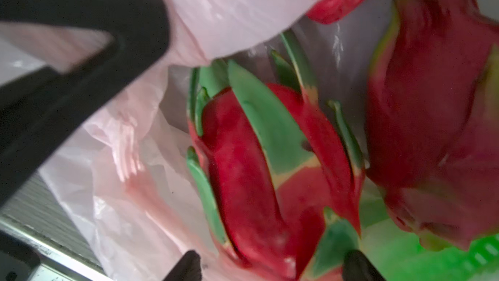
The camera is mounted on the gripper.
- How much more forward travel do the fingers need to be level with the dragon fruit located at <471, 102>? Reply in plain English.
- The approach depth from the fingertips to the dragon fruit located at <471, 102> is about 2.0 cm.
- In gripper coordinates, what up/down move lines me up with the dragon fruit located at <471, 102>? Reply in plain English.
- The up/down move of the end effector in its own frame that lines it up with the dragon fruit located at <471, 102> is 5.4 cm up.
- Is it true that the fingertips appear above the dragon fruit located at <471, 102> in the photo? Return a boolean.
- False.
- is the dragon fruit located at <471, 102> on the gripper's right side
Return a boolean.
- true
